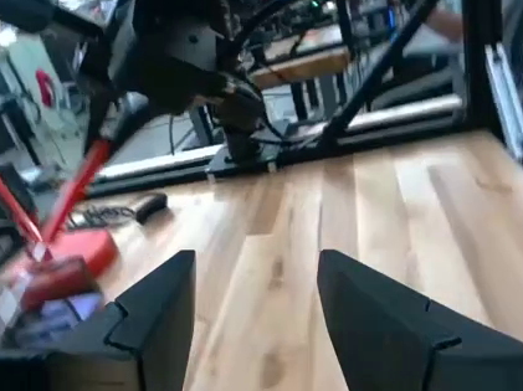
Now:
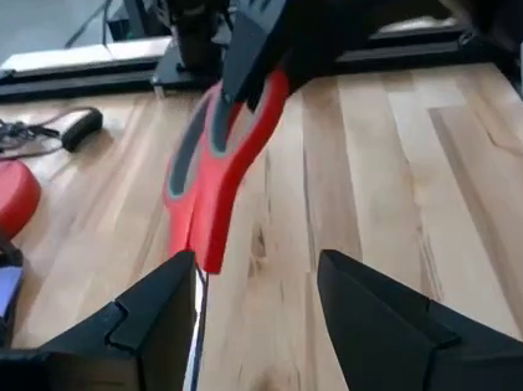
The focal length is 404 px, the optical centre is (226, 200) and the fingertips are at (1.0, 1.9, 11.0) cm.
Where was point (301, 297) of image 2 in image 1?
[307, 302]
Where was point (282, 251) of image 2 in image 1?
[296, 273]
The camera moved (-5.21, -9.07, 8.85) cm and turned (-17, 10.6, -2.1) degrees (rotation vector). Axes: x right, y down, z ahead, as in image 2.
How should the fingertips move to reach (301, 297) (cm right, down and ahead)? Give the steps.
Match in image 1: (307, 302)
Lens distortion: small
With the camera's turn undone = (307, 302) rotated by (17, -10.6, 2.1) degrees = (228, 180)
Shift in y = 180 - 297 = -117 px
Pixels from centre = 180 - 200 = -20 px
Depth = (focal length * move down - pixels from centre * move ahead) / shift = (404 * (-9.07) - (-20) * 8.85) / (-117) = (-3664.28 - (-177)) / (-117) = -3487.28 / (-117) = 29.8 cm
Right of the camera = (x - centre x) * depth / focal length = (301 - 226) * 29.8 / 404 = 5.5 cm
Down from the camera = (y - centre y) * depth / focal length = (297 - 200) * 29.8 / 404 = 7.2 cm
From the fingertips = (right, down, depth) - fingertips = (5.5, 7.2, 29.8) - (1.0, 1.9, 11.0) = (4.5, 5.3, 18.8) cm
Would closing now pinch that exact spot? no
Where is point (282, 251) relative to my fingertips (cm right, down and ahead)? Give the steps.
Match in image 1: (296, 273)
Lens distortion: small
With the camera's turn undone = (296, 273) rotated by (17, -10.6, 2.1) degrees = (219, 153)
Shift in y = 153 - 251 = -98 px
Pixels from centre = 153 - 200 = -47 px
Depth = (focal length * move down - pixels from centre * move ahead) / shift = (404 * (-9.07) - (-47) * 8.85) / (-98) = (-3664.28 - (-415.95)) / (-98) = -3248.33 / (-98) = 33.1 cm
Right of the camera = (x - centre x) * depth / focal length = (282 - 226) * 33.1 / 404 = 4.6 cm
Down from the camera = (y - centre y) * depth / focal length = (251 - 200) * 33.1 / 404 = 4.2 cm
From the fingertips = (right, down, depth) - fingertips = (4.6, 4.2, 33.1) - (1.0, 1.9, 11.0) = (3.6, 2.3, 22.1) cm
Would closing now pinch that exact spot? no
